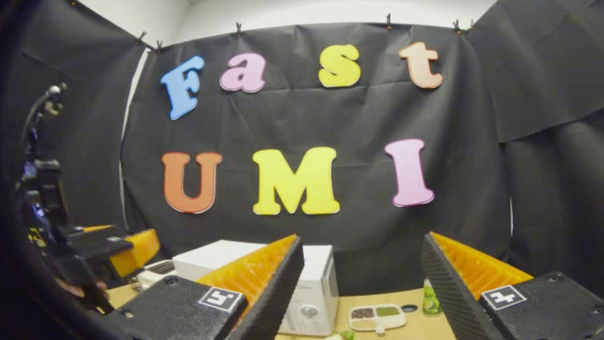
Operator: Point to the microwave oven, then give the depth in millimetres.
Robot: (314, 289), 490 mm
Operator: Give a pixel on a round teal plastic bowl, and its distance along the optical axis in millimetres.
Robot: no round teal plastic bowl in this image
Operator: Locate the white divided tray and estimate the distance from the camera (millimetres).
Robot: (377, 317), 580 mm
